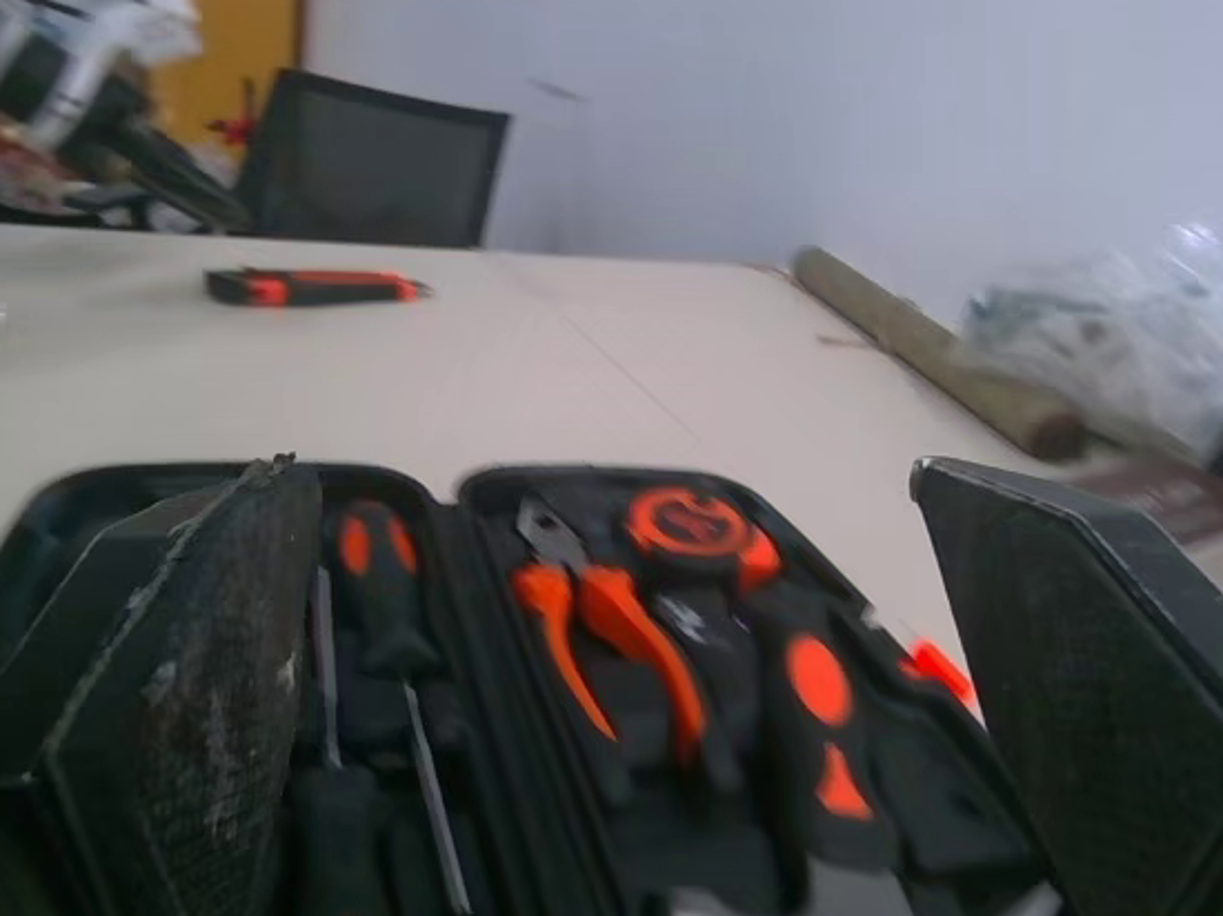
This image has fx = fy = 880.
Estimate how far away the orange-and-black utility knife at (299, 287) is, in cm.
60.5
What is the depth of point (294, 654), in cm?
8.7
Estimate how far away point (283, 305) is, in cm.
57.4
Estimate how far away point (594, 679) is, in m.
0.28
